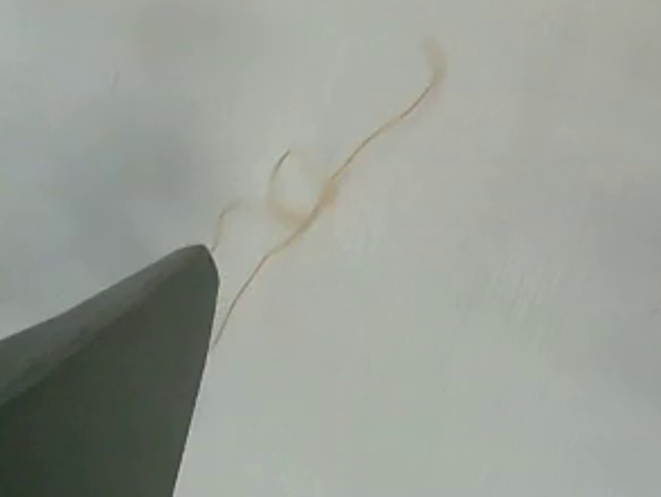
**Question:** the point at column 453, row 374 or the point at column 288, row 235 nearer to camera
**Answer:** point at column 453, row 374

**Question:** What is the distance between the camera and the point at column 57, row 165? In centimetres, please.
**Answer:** 61.9

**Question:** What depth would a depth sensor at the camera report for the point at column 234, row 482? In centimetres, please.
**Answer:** 50.3

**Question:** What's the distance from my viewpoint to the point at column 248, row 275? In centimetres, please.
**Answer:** 50.9

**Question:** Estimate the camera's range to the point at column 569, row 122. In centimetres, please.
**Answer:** 40.0

